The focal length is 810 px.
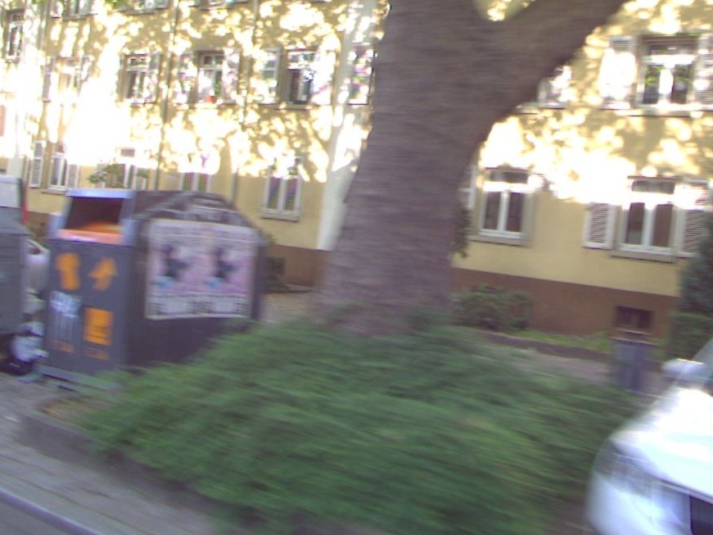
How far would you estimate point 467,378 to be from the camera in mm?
5477

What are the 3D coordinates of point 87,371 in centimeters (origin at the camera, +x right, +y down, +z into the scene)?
(-228, 85, 709)

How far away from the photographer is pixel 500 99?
629 cm

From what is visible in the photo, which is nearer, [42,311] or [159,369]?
[159,369]

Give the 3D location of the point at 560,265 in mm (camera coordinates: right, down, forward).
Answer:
(4556, -27, 17715)

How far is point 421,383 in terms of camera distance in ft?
17.7

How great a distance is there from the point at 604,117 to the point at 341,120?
7.05 meters

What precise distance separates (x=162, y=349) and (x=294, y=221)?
15.2 meters

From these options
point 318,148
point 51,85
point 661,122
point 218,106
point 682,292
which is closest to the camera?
point 682,292

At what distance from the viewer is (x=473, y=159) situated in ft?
20.9

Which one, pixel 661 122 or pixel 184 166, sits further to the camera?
pixel 184 166

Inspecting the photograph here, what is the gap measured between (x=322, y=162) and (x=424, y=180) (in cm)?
1597

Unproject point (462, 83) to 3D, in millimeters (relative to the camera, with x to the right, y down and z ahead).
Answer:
(817, -1358, 6162)

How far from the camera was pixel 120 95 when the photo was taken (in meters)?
27.1

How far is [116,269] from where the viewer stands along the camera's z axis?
692 centimetres

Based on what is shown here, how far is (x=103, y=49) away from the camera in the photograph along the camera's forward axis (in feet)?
90.7

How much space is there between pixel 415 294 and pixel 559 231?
1249 centimetres

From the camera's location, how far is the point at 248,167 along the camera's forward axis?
2337cm

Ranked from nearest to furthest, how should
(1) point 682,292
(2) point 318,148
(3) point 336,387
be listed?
(3) point 336,387 → (1) point 682,292 → (2) point 318,148

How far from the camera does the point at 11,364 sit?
26.9 feet

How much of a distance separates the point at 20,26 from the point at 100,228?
26.4 m

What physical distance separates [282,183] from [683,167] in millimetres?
10810

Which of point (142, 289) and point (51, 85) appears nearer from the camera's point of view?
point (142, 289)
